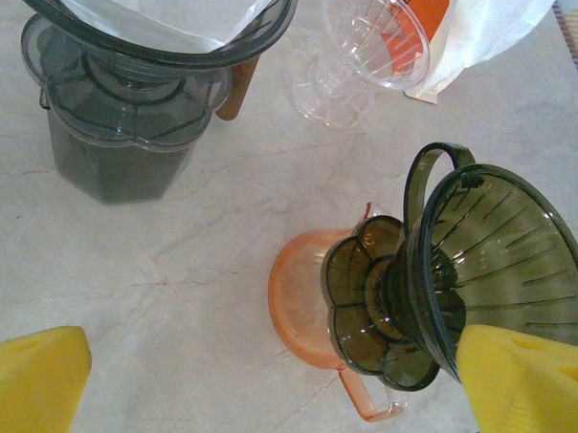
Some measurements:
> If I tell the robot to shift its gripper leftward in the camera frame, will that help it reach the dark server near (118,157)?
yes
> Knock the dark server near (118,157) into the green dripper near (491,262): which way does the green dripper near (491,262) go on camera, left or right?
right
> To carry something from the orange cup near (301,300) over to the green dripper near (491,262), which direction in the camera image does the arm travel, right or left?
right
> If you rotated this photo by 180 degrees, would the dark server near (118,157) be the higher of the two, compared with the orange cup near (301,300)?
no
